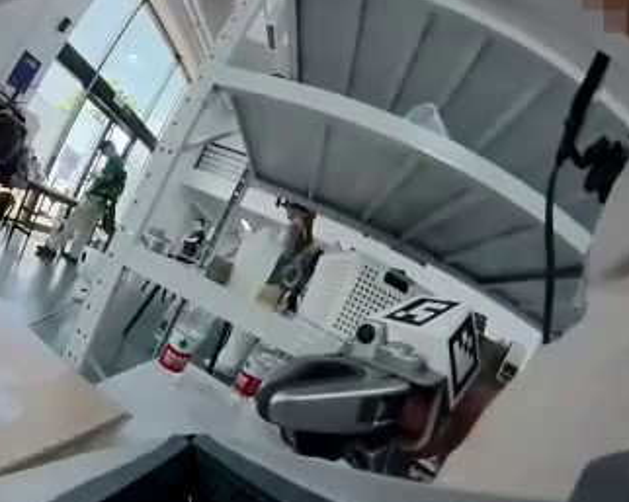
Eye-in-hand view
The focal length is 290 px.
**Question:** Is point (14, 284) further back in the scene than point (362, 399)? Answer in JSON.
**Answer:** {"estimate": true}

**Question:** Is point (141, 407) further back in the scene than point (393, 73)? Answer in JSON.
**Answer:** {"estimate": false}

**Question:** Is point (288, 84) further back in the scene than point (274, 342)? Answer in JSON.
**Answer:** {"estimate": true}

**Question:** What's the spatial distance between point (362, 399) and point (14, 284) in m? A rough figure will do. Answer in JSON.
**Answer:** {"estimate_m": 2.56}

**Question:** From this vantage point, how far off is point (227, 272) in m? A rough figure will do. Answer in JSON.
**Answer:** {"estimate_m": 0.59}

